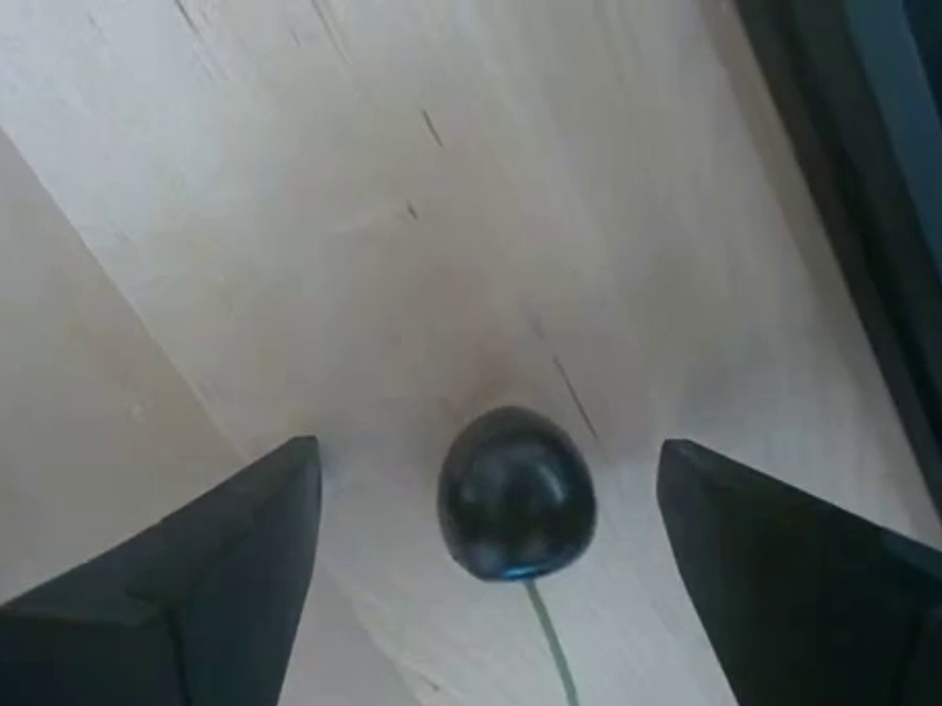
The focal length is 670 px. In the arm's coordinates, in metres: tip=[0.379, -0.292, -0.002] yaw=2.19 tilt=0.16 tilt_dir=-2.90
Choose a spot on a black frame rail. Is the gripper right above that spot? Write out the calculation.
Black frame rail: pixel (916, 208)
Going straight down, the gripper lands at: (483, 485)
Offset right in the image ≈ 0.054 m
Offset up in the image ≈ 0.044 m
Image right, in the arm's axes = (cos(yaw), sin(yaw)) = (cos(2.19), sin(2.19)) = (-0.580, 0.814)
Image up, in the arm's axes = (-sin(yaw), cos(yaw)) = (-0.814, -0.580)
Move = offset right · image right + offset up · image up = 0.054 · (-0.580, 0.814) + 0.044 · (-0.814, -0.580) = (-0.067, 0.018) m
Goal = tip + move = (0.379, -0.292) + (-0.067, 0.018) = (0.312, -0.274) m
Length of the move = √((-0.067)² + 0.018²) = 0.069 m
Lined up (within 0.02 m)? 0.069 ≥ 0.02, so no
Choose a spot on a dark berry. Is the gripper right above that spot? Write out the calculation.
Dark berry: pixel (516, 493)
Going straight down, the gripper lands at: (483, 485)
Offset right in the image ≈ 0.003 m
Offset up in the image ≈ 0.003 m
Image right, in the arm's axes = (cos(yaw), sin(yaw)) = (cos(2.19), sin(2.19)) = (-0.580, 0.814)
Image up, in the arm's axes = (-sin(yaw), cos(yaw)) = (-0.814, -0.580)
Move = offset right · image right + offset up · image up = 0.003 · (-0.580, 0.814) + 0.003 · (-0.814, -0.580) = (-0.004, 0.001) m
Goal = tip + move = (0.379, -0.292) + (-0.004, 0.001) = (0.375, -0.291) m
Length of the move = √((-0.004)² + 0.001²) = 0.004 m
Lined up (within 0.02 m)? 0.004 < 0.02, so yes
